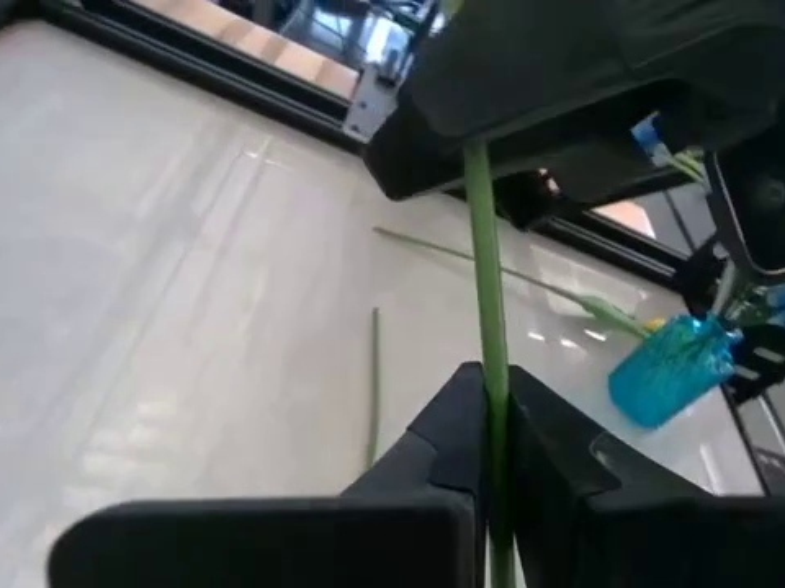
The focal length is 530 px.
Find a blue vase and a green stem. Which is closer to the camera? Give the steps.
Blue vase: pixel (679, 365), depth ~ 41.2 cm
Green stem: pixel (476, 157), depth ~ 9.8 cm
Compare the depths: 9.8 < 41.2
Answer: green stem
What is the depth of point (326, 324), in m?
0.375
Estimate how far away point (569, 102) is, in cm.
9.1
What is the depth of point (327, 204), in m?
0.461
